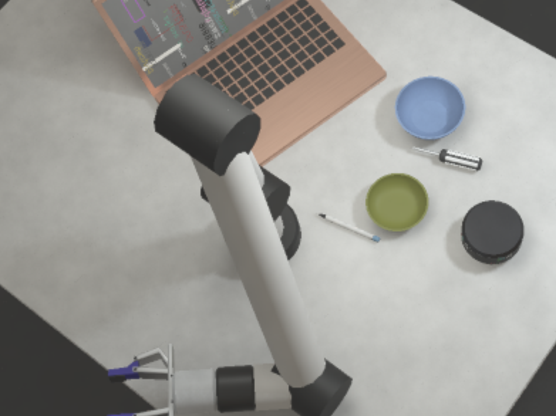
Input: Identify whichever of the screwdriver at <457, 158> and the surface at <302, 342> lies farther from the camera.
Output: The screwdriver at <457, 158>.
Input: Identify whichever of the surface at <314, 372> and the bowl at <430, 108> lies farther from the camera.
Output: The bowl at <430, 108>.
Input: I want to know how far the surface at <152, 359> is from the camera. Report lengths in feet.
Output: 4.3 feet.
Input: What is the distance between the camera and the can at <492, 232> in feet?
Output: 4.4 feet.
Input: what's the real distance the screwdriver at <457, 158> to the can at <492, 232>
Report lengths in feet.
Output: 0.4 feet.
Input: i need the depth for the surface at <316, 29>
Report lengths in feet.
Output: 5.0 feet.
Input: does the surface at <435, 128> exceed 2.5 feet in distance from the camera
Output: Yes.
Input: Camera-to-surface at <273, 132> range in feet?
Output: 4.8 feet.
